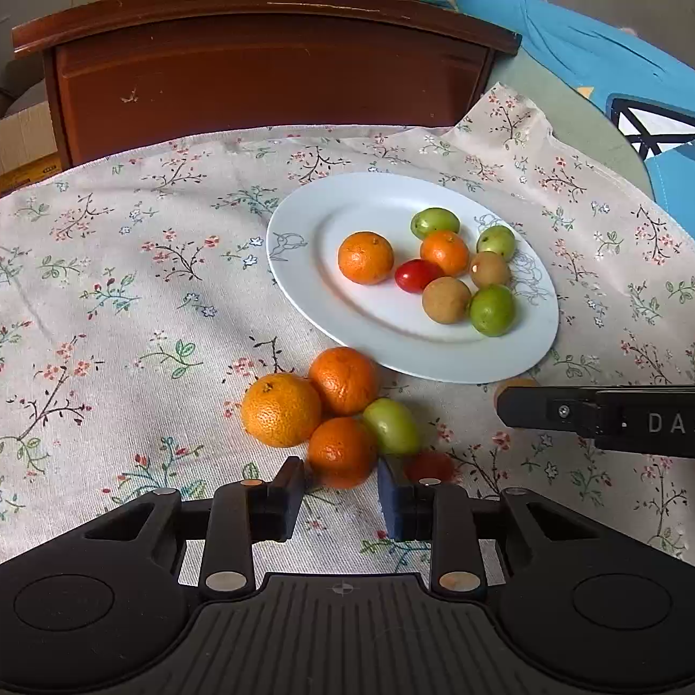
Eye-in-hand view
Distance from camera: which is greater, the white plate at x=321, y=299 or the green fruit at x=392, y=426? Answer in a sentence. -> In terms of distance to the camera, between the white plate at x=321, y=299 and the green fruit at x=392, y=426 the larger belongs to the white plate.
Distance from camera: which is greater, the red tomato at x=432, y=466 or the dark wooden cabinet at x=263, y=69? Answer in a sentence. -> In terms of distance to the camera, between the red tomato at x=432, y=466 and the dark wooden cabinet at x=263, y=69 the larger belongs to the dark wooden cabinet.
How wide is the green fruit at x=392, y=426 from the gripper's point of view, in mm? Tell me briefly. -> The green fruit at x=392, y=426 measures 19 millimeters across.
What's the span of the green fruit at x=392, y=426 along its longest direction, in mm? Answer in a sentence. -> The actual length of the green fruit at x=392, y=426 is close to 29 millimeters.
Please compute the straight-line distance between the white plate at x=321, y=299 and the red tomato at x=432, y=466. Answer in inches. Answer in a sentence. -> Between the white plate at x=321, y=299 and the red tomato at x=432, y=466, the distance is 4.2 inches.
